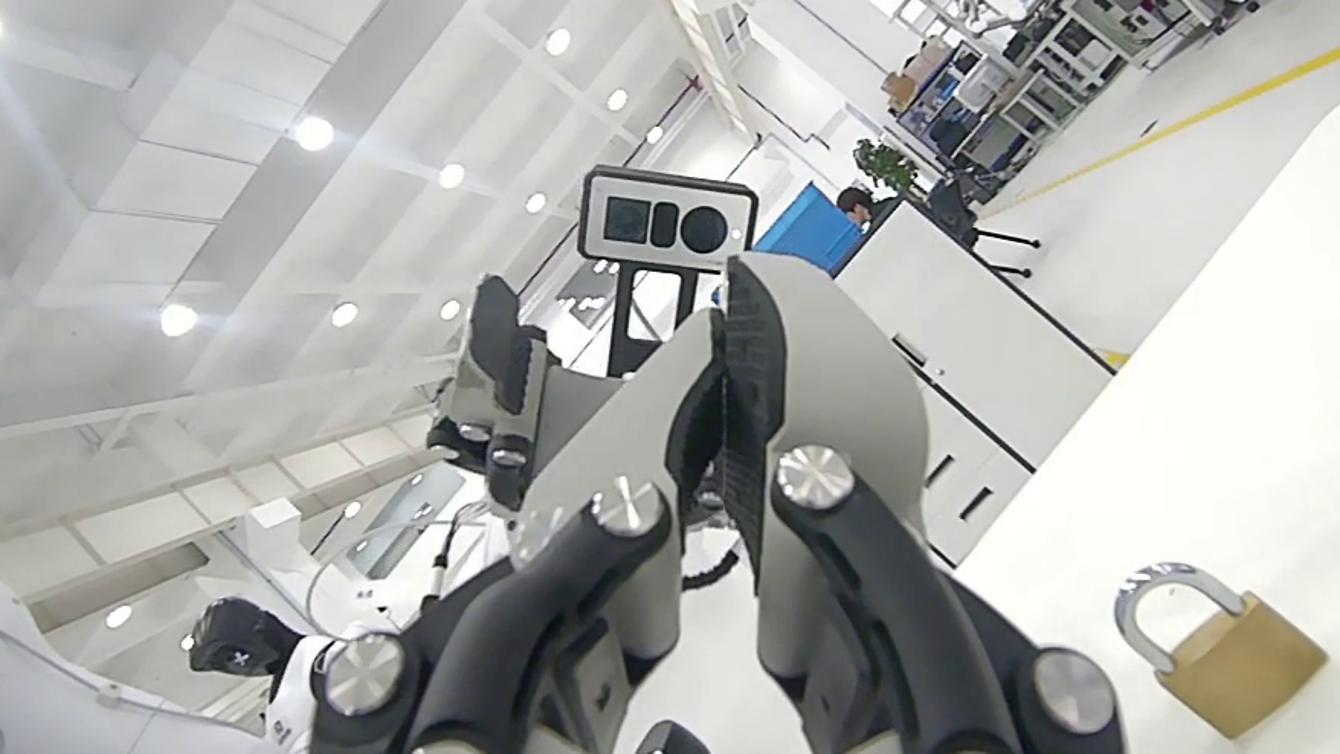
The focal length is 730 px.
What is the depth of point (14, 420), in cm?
397.7
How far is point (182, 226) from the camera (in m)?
4.102
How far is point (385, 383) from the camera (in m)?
6.670
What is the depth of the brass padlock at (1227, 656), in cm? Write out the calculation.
Actual span ≈ 6.3 cm
Opposite edges: (1130, 578), (1286, 703)
Span in pixels = √((1286 - 1130)² + (703 - 578)²) = 200 px
Depth = focal length · actual span / span in pixels = 730 · 6.3 / 200 = 23.0 cm
